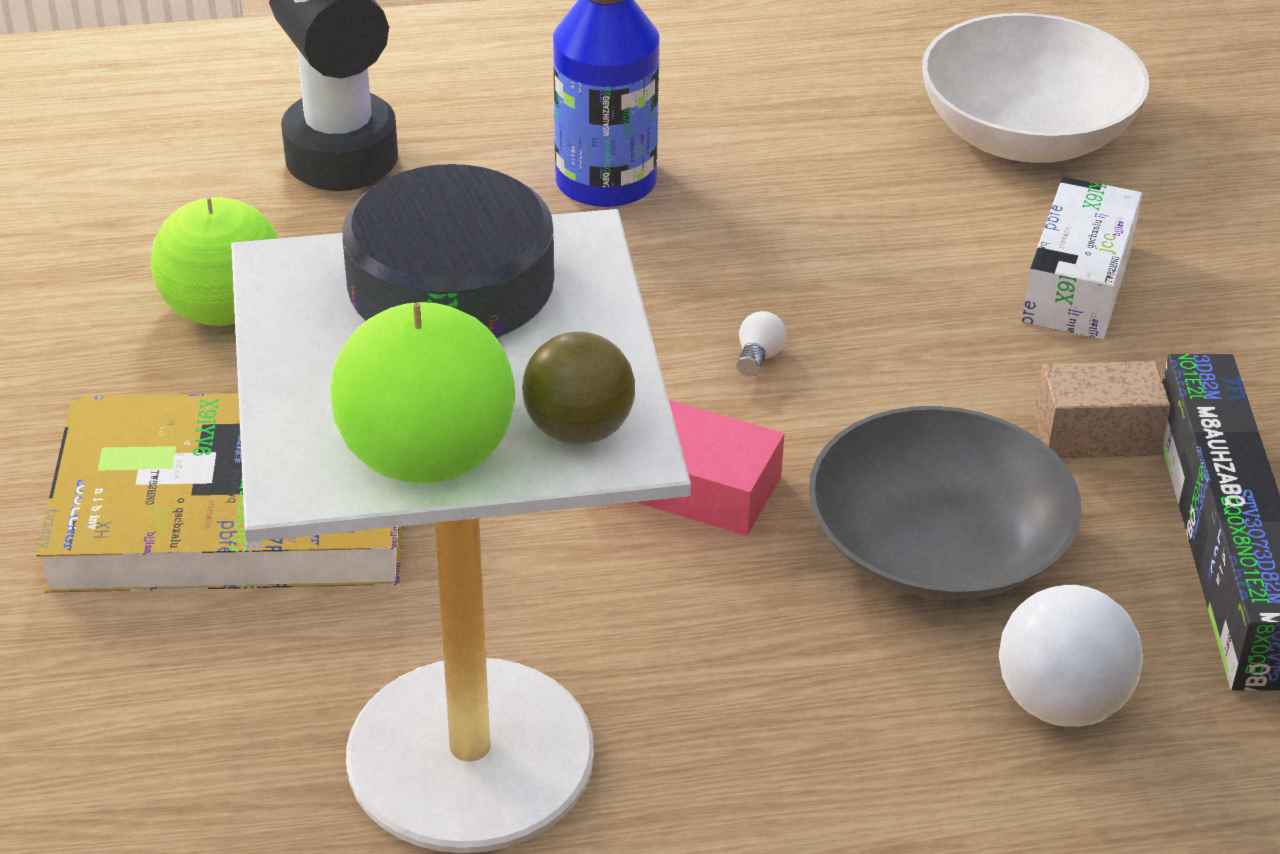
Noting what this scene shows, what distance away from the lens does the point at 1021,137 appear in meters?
1.384

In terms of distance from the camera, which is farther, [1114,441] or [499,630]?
[1114,441]

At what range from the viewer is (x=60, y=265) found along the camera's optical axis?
1345mm

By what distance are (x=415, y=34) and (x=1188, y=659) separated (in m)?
0.712

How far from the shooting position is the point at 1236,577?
1092mm

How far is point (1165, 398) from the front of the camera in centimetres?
120.7

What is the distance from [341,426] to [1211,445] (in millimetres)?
527

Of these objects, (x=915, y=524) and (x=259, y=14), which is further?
(x=259, y=14)

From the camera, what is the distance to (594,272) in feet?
3.096

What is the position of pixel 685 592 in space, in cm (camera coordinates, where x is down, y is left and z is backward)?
(8.4, -2.3, -114.7)

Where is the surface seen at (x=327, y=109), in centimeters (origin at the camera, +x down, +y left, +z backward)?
(-19.3, 19.0, -137.8)

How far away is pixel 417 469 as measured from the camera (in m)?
0.817

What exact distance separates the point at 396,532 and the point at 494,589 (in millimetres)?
57

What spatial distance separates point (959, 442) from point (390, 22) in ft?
1.854

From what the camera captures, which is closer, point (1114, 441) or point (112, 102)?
point (1114, 441)

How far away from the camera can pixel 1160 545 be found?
1176mm

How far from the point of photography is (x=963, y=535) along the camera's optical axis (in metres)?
1.175
